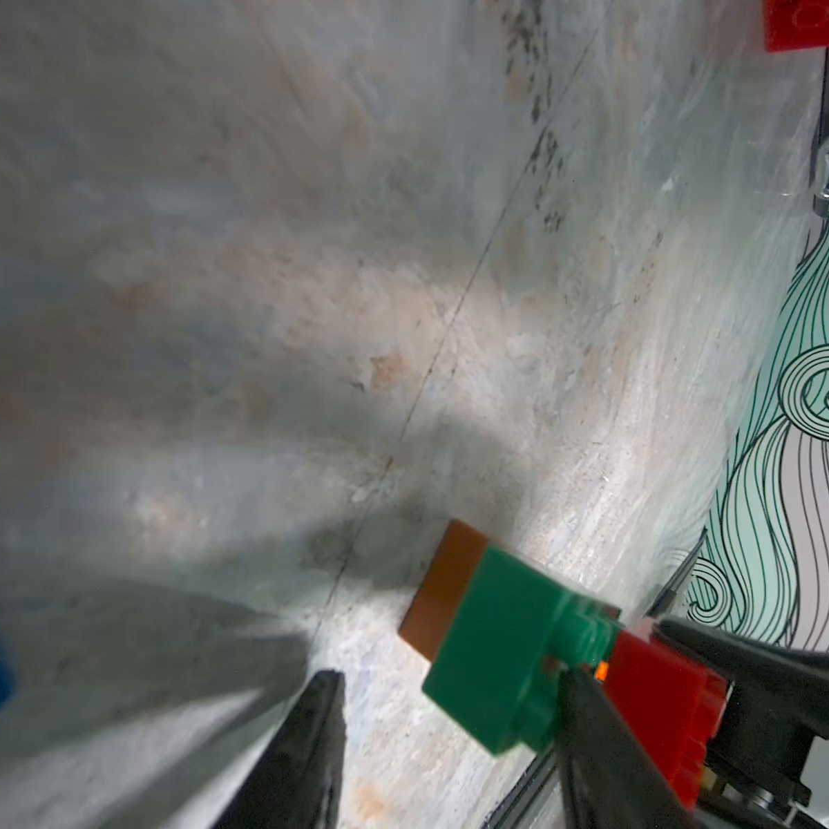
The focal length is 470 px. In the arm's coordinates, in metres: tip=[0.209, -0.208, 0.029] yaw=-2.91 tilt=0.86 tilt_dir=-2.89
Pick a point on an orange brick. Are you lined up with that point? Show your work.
Orange brick: pixel (443, 582)
Where the gripper would land if it went straight down: (446, 686)
Error right in the image ≈ 0.020 m
Error up in the image ≈ 0.001 m
Image right, in the arm's axes = (cos(yaw), sin(yaw)) = (cos(-2.91), sin(-2.91)) = (-0.973, -0.230)
Image up, in the arm's axes = (-sin(yaw), cos(yaw)) = (0.230, -0.973)
Move = error right · image right + error up · image up = 0.020 · (-0.973, -0.230) + 0.001 · (0.230, -0.973) = (-0.019, -0.006) m
Goal = tip + move = (0.209, -0.208) + (-0.019, -0.006) = (0.190, -0.214) m
Distance to move = √((-0.019)² + (-0.006)²) = 0.01992 m
Lined up (within 0.02 m)? 0.01992 < 0.02, so yes
